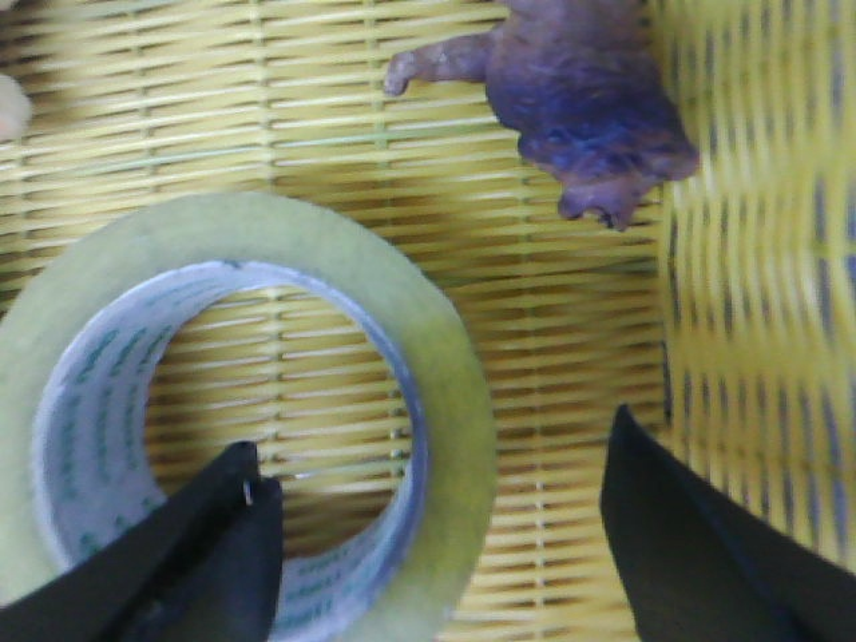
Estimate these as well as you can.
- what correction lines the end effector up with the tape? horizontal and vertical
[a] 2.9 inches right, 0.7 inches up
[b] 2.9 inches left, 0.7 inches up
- b
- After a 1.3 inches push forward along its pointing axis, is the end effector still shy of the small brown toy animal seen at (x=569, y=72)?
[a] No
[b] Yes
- b
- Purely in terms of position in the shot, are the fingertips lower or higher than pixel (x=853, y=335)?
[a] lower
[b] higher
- a
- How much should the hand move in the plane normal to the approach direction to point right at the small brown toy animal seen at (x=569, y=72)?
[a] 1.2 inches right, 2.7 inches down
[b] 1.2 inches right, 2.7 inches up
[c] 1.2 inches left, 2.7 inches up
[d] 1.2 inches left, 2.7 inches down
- b
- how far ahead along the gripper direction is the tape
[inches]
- 1.2 inches
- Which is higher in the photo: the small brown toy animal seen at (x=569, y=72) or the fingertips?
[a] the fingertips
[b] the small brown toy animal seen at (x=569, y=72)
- b
